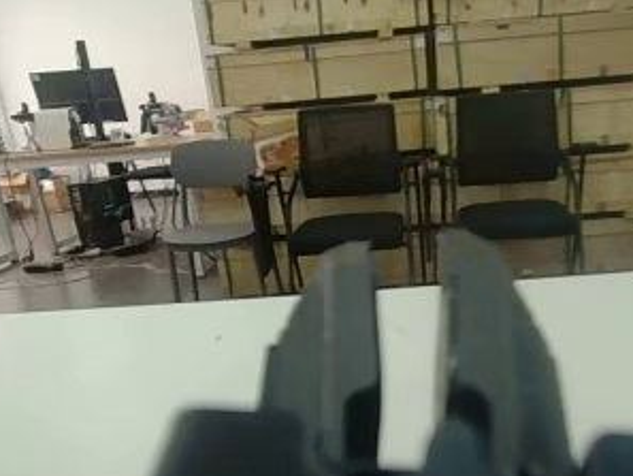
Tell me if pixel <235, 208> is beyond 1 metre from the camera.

yes

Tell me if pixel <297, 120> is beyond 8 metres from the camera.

no

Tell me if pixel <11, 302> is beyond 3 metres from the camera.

yes

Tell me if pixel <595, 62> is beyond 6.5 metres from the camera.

no

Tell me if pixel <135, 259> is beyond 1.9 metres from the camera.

yes

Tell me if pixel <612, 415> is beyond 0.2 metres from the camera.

yes

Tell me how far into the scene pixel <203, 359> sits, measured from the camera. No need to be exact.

0.5 metres

